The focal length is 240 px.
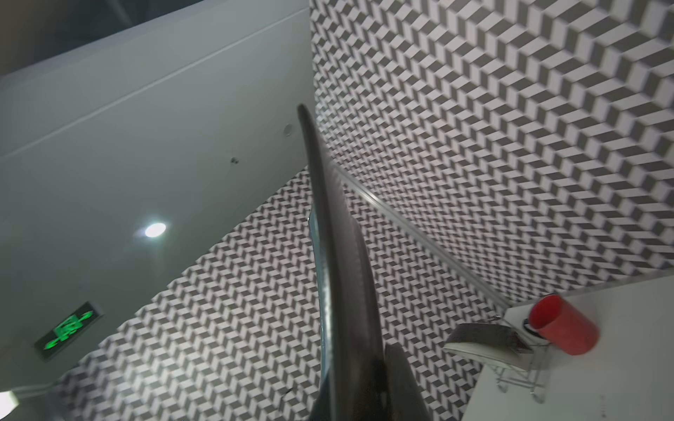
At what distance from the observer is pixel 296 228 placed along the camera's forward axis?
867 mm

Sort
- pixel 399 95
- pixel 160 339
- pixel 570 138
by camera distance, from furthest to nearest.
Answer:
1. pixel 160 339
2. pixel 399 95
3. pixel 570 138

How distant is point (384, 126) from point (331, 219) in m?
0.663

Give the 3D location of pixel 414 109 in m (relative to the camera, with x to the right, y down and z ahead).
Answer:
(0.161, -0.247, 0.576)

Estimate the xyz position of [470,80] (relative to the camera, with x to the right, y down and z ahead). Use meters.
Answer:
(0.231, -0.244, 0.448)

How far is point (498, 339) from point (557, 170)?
1.130 feet

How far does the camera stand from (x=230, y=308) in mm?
739

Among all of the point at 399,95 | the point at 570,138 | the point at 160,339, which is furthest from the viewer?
the point at 160,339

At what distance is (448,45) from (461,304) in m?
0.721

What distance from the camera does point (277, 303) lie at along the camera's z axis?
0.759 metres

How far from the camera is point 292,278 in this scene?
79.5 centimetres

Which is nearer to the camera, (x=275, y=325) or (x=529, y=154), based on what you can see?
(x=529, y=154)

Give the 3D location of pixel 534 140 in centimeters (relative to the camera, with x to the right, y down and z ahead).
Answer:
(35.0, -13.7, 44.4)

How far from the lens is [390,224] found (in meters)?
0.911

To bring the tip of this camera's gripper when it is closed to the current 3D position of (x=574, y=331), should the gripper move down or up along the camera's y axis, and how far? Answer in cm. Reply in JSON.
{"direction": "down", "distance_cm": 15.7}

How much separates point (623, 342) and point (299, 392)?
0.728 m

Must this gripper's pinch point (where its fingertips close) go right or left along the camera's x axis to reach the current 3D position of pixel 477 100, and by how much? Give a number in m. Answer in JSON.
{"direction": "right", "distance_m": 0.252}

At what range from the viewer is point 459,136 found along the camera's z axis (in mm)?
542

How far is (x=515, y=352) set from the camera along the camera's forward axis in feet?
1.602

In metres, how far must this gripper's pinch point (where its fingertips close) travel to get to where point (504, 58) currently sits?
0.492

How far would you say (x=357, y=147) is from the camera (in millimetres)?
813

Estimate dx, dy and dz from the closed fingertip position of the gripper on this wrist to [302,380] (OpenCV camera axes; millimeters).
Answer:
(-134, 389, 587)

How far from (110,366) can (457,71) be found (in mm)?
1097

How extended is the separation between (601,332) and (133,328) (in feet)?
3.809

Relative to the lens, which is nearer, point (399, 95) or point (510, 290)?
point (399, 95)

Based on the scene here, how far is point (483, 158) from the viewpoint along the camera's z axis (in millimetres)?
537

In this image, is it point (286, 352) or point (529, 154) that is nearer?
point (529, 154)
